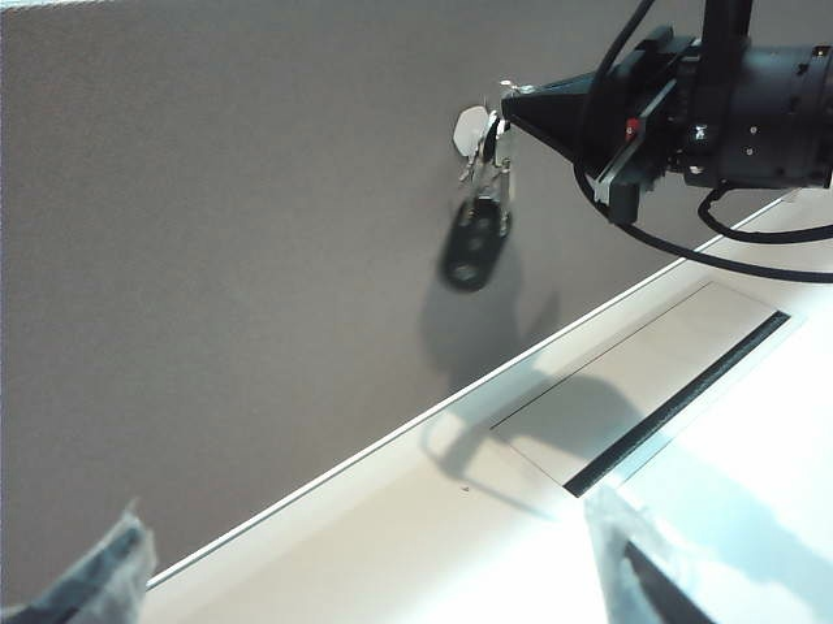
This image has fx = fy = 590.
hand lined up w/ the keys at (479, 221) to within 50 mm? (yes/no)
No.
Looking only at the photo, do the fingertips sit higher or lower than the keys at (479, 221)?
Lower.
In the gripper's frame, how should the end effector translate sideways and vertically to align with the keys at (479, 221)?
4.3 cm to the right, 6.9 cm down.
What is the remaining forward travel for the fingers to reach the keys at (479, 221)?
About 34.0 cm.
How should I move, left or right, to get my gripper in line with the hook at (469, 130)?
Right.
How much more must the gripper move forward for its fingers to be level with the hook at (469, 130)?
About 32.1 cm.
